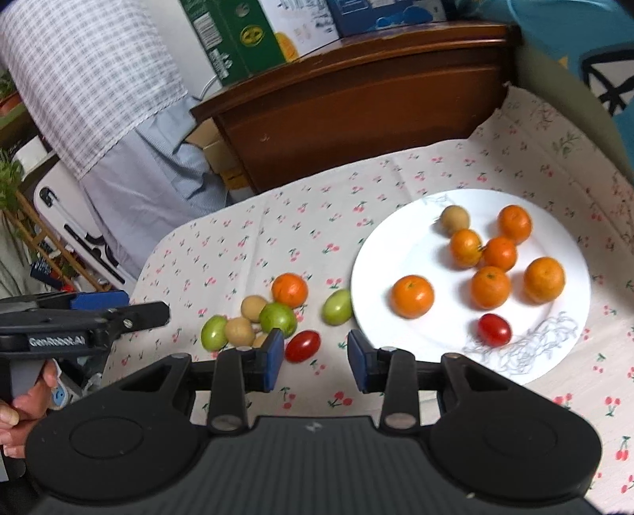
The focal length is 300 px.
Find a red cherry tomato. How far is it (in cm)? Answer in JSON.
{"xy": [302, 346], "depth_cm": 22.3}
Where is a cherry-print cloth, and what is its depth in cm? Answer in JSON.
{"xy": [246, 253], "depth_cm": 35.4}
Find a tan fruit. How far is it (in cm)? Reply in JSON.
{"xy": [455, 219], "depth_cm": 23.7}
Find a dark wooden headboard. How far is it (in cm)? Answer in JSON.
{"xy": [356, 103], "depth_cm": 36.2}
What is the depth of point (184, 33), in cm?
58.2
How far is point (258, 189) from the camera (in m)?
0.513
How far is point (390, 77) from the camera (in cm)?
32.1
